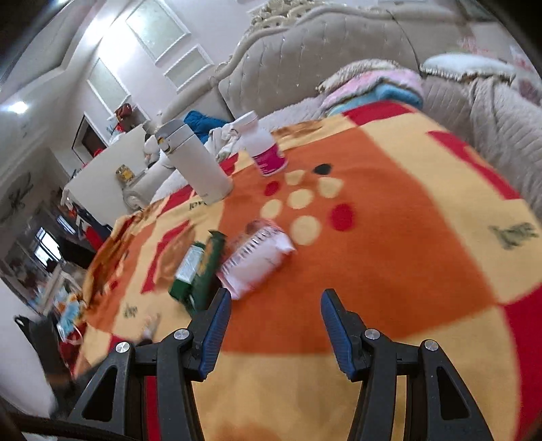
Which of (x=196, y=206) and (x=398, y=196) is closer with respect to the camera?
(x=398, y=196)

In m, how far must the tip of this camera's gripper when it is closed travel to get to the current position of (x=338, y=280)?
0.054

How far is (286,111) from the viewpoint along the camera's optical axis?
110.3 centimetres

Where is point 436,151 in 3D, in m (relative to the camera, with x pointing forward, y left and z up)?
(0.177, -0.198, 0.109)

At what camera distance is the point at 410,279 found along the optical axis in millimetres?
118

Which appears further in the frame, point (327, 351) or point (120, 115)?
point (120, 115)

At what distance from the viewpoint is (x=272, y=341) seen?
0.146 m

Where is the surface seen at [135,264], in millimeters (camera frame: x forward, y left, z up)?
(403, 314, -53)

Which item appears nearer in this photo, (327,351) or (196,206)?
(327,351)

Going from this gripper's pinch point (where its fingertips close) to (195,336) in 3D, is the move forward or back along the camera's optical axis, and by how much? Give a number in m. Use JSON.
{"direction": "back", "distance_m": 0.053}

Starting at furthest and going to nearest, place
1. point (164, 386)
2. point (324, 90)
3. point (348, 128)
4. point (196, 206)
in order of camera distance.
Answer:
point (324, 90), point (196, 206), point (348, 128), point (164, 386)

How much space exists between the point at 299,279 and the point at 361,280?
0.053 metres

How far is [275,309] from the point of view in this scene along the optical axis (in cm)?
16.4

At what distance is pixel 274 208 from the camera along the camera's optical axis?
10.18 inches

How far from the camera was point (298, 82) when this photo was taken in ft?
3.618

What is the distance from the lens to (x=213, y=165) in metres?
0.341

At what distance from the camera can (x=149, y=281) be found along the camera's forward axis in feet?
1.041

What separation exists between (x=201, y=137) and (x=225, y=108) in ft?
1.027

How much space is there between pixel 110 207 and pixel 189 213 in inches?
59.74

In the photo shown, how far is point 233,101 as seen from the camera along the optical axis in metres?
1.336

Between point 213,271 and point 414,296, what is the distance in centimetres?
16.8

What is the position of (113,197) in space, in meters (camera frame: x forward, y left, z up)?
(1.373, 1.353, 0.373)

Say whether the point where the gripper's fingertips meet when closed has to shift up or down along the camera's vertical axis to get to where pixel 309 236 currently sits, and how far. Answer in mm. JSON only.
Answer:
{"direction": "up", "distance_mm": 41}

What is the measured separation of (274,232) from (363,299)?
9.8 cm

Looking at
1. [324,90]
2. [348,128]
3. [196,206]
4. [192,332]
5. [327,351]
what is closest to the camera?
[192,332]

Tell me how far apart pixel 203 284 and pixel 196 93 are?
1.852 meters

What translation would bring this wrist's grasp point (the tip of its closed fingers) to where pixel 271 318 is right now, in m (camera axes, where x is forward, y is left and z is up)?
(0.031, 0.002, -0.025)
